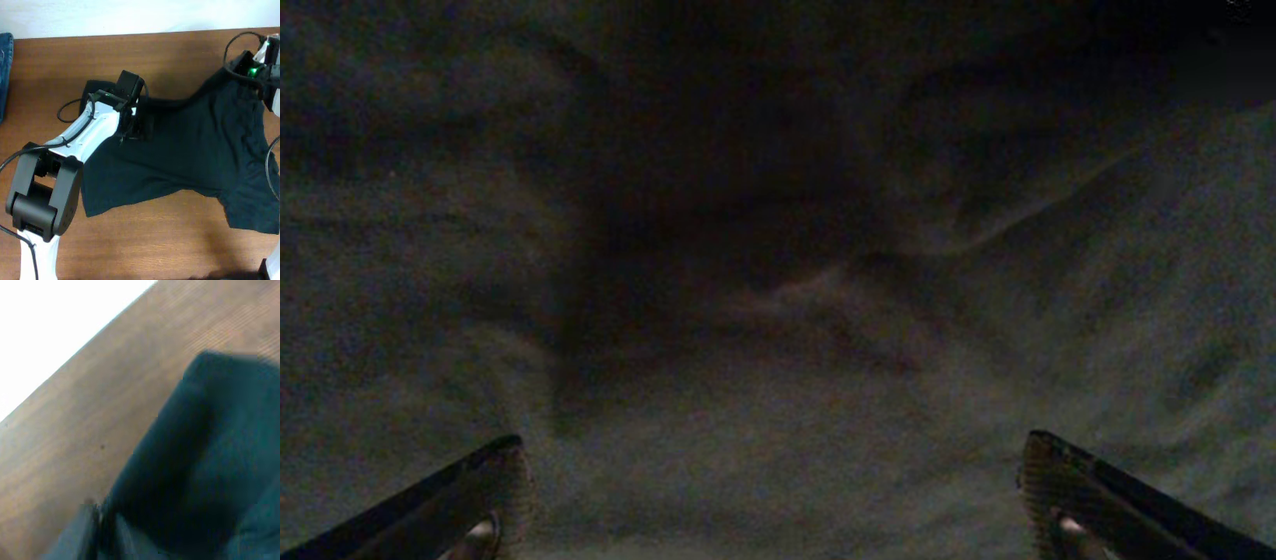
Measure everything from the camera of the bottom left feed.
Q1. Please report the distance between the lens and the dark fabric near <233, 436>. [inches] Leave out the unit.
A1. 7

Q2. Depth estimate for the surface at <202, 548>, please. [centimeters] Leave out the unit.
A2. 17

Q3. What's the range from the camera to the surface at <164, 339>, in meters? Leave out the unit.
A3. 0.22

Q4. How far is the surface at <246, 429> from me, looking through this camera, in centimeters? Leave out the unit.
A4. 17

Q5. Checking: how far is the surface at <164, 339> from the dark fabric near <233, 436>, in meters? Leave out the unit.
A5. 0.10

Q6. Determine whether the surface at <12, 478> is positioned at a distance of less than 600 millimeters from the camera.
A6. yes

